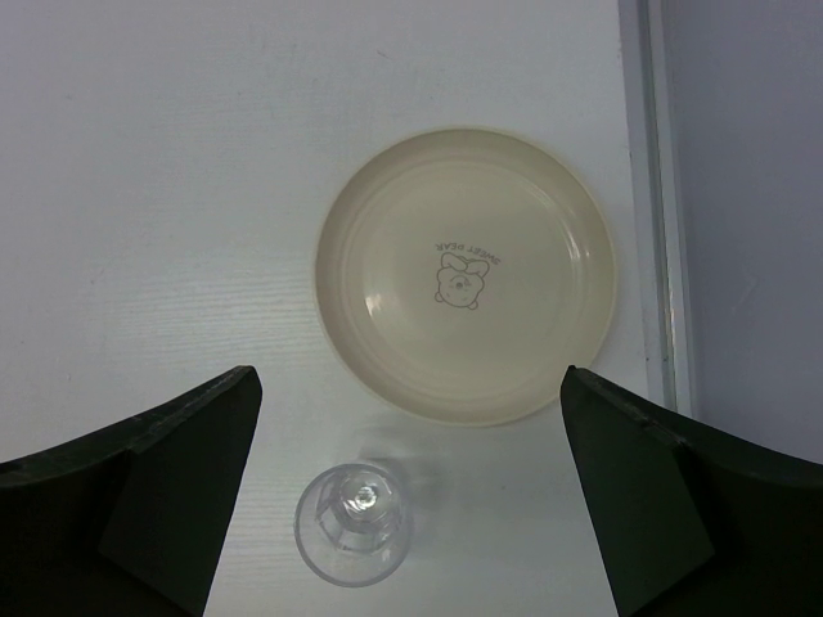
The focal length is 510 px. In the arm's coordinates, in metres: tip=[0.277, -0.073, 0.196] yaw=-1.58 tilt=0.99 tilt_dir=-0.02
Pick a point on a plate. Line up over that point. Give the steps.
Plate: at (464, 269)
Spot straight below the gripper: (408, 376)
Error right in the image ≈ 0.039 m
Error up in the image ≈ 0.073 m
Image right, in the arm's axes = (cos(yaw), sin(yaw)) = (cos(-1.58), sin(-1.58)) = (-0.009, -1.000)
Image up, in the arm's axes = (-sin(yaw), cos(yaw)) = (1.000, -0.009)
Move = error right × image right + error up × image up = 0.039 × (-0.009, -1.000) + 0.073 × (1.000, -0.009) = (0.073, -0.040) m
New position = tip + move = (0.277, -0.073) + (0.073, -0.040) = (0.350, -0.113) m
Length of the move = √(0.073² + (-0.040)²) = 0.083 m
Already lined up (within 0.02 m)? 0.083 ≥ 0.02, so no
